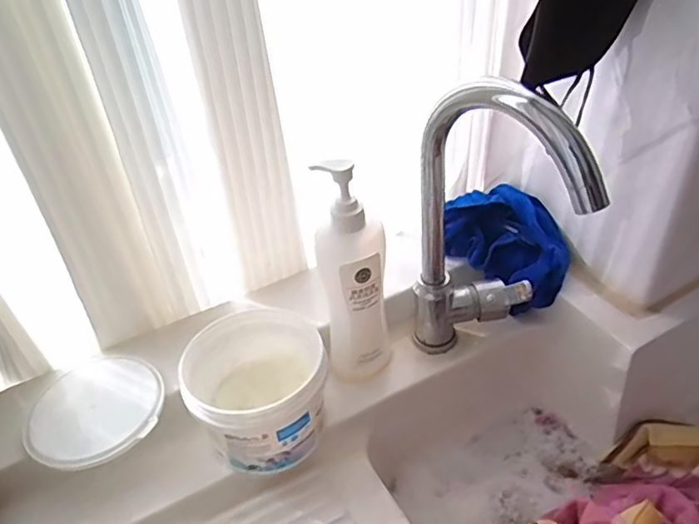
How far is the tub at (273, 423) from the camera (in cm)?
56.4
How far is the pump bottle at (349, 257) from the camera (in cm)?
56.0
